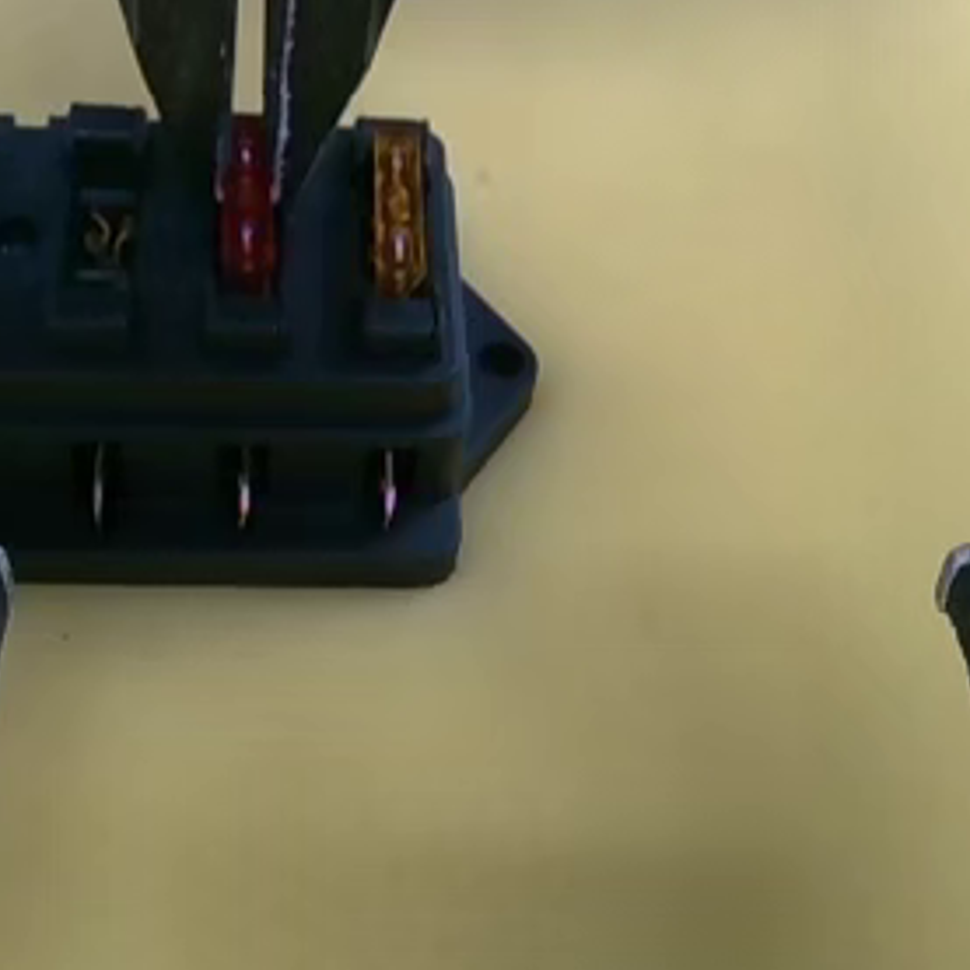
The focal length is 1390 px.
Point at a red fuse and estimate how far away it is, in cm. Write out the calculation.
Pixel: (246, 187)
Opposite edges: (248, 117), (248, 292)
Apparent size = 292 − 117 = 175 px
Actual size ≈ 1.7 cm
Depth = focal length × actual size / apparent size = 1390 × 1.7 / 175 = 13.5 cm
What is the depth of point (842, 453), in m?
0.154
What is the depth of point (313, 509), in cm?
14.0
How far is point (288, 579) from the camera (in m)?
0.144
